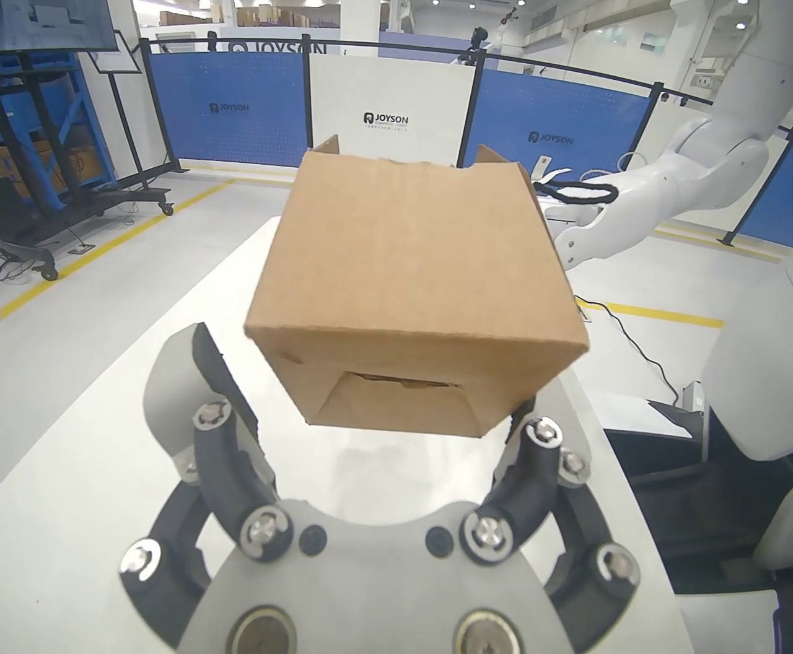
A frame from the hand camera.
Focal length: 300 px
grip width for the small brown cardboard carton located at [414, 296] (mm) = 80
